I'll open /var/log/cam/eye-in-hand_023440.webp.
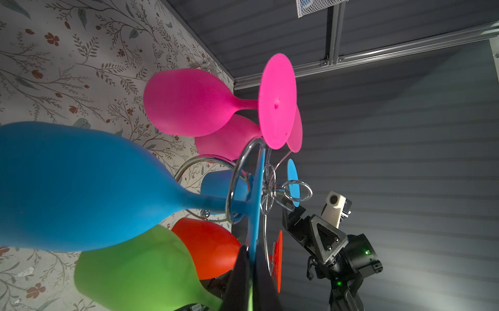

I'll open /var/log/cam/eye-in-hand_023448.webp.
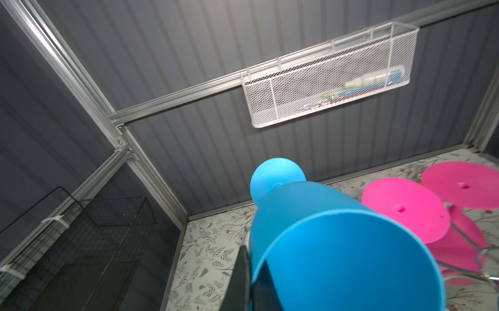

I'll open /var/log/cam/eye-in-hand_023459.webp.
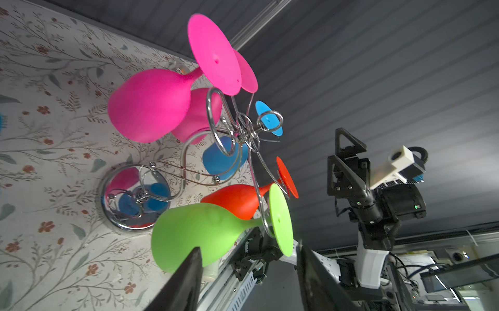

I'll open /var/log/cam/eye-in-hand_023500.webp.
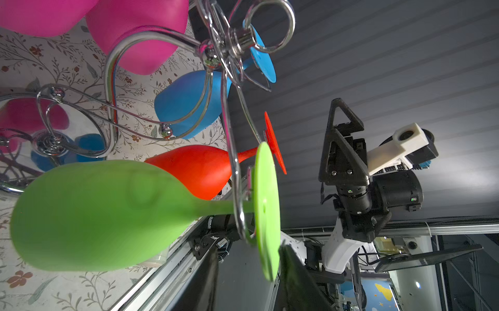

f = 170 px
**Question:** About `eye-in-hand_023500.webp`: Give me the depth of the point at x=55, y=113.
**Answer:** 26.7 centimetres.

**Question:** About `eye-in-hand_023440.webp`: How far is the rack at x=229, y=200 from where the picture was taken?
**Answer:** 10.6 centimetres.

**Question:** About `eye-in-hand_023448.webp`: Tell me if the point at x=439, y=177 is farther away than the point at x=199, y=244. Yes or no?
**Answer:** No.

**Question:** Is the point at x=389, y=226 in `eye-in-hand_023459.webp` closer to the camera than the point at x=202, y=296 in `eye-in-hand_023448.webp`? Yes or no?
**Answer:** Yes.

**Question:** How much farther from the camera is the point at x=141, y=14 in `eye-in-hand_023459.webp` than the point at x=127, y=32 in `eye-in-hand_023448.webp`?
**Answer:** 9.7 centimetres.

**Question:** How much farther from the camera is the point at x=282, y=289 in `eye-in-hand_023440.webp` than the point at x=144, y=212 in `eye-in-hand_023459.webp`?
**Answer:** 35.6 centimetres.

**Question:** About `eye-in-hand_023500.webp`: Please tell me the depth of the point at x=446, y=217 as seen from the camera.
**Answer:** 59.2 centimetres.

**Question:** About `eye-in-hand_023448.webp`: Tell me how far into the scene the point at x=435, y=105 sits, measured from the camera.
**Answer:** 59.2 centimetres.

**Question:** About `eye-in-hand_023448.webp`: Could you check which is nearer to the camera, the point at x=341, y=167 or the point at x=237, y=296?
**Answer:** The point at x=237, y=296.

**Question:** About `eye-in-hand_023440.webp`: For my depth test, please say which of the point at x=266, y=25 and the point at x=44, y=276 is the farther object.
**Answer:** The point at x=266, y=25.

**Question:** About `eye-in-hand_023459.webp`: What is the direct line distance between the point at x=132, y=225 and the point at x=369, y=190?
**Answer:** 47.4 centimetres.

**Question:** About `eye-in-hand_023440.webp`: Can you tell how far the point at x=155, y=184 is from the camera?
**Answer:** 11.0 centimetres.

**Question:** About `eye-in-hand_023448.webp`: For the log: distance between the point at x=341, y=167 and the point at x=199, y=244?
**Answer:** 63.2 centimetres.

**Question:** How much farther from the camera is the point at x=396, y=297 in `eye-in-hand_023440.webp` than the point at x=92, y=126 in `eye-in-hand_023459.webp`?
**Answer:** 21.9 centimetres.

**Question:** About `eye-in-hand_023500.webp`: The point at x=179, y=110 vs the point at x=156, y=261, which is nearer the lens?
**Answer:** The point at x=179, y=110.

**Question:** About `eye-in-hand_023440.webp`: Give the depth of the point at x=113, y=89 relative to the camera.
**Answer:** 35.2 centimetres.

